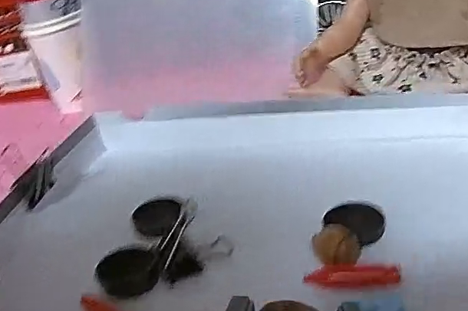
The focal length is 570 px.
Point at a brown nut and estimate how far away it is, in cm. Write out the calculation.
Pixel: (337, 244)
Edge pixels: (311, 244), (360, 244)
Apparent size = 360 - 311 = 49 px
True size ≈ 2.4 cm
Distance from the camera = focal length · true size / apparent size = 570 · 2.4 / 49 = 27.9 cm
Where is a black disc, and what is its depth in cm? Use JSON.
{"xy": [362, 217], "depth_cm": 30.4}
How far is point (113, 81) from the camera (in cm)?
49.9
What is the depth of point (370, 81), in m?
0.468
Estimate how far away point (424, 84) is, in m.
0.427
